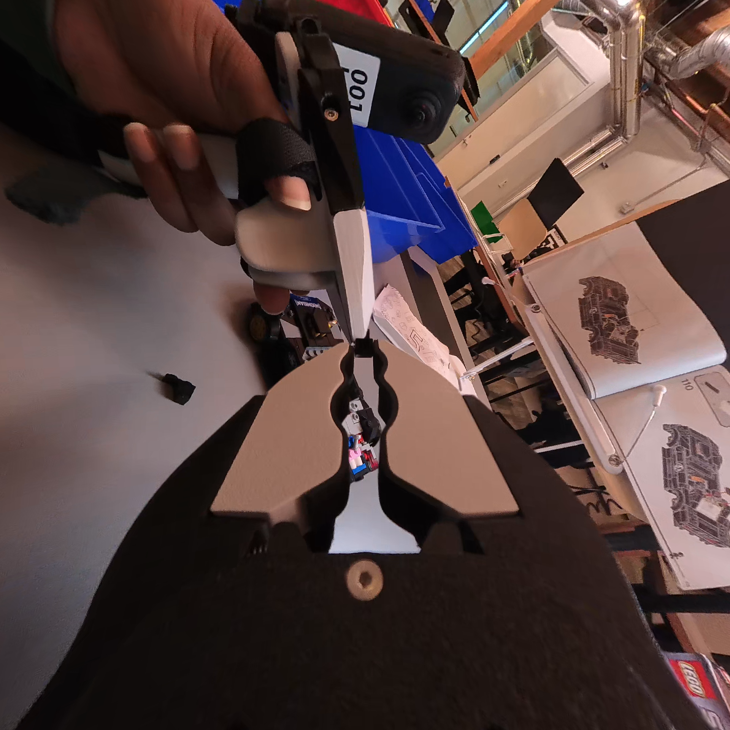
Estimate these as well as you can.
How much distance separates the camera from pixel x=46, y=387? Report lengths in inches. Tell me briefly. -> 5.3 in from the camera.
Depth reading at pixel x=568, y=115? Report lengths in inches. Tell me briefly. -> Roughly 159.9 in from the viewpoint.
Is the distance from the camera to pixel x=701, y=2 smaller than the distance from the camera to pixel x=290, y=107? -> No
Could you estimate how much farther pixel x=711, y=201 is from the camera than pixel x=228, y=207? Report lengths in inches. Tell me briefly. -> 8.0 in behind.
